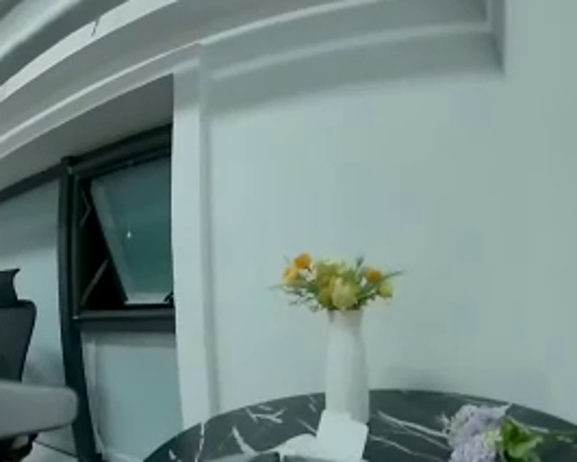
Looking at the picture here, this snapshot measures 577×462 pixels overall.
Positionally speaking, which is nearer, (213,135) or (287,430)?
(287,430)

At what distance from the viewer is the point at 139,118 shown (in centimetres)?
138.5

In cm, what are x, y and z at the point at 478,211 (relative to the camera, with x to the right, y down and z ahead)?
(50.4, -6.7, 81.5)

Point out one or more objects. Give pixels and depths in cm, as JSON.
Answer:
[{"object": "pack", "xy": [339, 437], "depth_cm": 37.9}]

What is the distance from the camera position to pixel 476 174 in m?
0.834

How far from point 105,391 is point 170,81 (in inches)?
59.06

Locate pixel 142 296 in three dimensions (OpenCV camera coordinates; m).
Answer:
(-0.789, 0.329, 1.653)

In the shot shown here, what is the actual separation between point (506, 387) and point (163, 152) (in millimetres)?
1606

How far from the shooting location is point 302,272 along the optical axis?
64.5 cm

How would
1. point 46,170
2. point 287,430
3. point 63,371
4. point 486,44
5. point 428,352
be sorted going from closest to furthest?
point 287,430, point 428,352, point 486,44, point 63,371, point 46,170

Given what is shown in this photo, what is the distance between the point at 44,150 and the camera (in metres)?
1.506

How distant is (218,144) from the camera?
1087 mm

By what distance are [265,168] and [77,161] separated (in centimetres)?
122.1

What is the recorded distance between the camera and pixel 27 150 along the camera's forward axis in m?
1.471

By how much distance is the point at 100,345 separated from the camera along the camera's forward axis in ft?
4.900

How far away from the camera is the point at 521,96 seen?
77.4 centimetres

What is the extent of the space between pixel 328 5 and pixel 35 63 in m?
1.275

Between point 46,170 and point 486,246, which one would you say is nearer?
point 486,246
